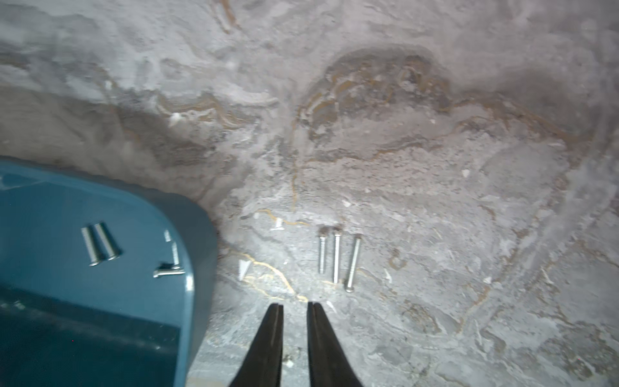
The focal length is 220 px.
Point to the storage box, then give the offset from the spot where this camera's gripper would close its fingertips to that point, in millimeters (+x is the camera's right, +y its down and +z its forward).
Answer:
(100,302), offset (-185, 46, 107)

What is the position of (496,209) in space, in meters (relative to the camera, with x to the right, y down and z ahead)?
(0.158, 0.013, 0.172)

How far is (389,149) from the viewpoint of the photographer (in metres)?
0.17

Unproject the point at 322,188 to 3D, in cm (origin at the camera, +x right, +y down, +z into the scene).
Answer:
(2.0, -0.2, 17.9)

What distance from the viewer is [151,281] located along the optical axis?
7.71 inches

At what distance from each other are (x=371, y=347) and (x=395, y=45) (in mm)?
233

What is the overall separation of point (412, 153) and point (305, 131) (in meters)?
0.09

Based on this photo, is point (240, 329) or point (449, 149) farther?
point (240, 329)

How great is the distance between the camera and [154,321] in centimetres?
20.1

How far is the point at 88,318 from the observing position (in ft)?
0.67

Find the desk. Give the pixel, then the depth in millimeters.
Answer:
[436, 168], 171 millimeters

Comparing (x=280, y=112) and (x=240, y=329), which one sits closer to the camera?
(x=280, y=112)

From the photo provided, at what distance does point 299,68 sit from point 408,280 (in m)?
0.18

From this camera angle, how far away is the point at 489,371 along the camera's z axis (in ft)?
0.61

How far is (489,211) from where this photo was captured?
17.2 centimetres

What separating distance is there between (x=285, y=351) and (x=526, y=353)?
0.21 metres

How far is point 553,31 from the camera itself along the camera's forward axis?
0.513ft

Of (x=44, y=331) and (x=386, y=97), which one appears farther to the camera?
(x=44, y=331)

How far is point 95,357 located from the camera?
190mm
